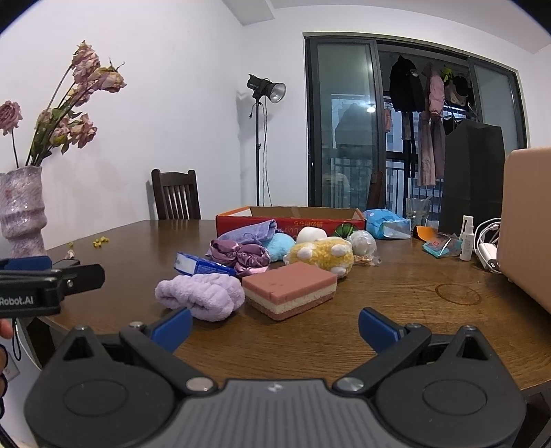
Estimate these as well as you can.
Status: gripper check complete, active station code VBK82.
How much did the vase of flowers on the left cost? Can't tell from the photo
Depth estimate for the spot at pixel (x=97, y=168), please. Measure in cm. Answer in JSON. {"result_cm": 77.7}
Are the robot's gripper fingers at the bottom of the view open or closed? Open
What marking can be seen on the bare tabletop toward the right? There is a dark ring-shaped mark on the wood.
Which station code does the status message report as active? VBK82
Work out how far the point at (x=201, y=295) is from the camera's viewpoint. Measure in cm. Answer in JSON. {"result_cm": 25.5}
I'd like the distance from the camera to the spot at pixel (x=126, y=199). Measure in cm. Answer in JSON. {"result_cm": 96.5}
Could you figure out which of the spot at pixel (x=329, y=312) and the spot at pixel (x=234, y=51) is farther away? Answer in JSON. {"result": "spot at pixel (x=234, y=51)"}
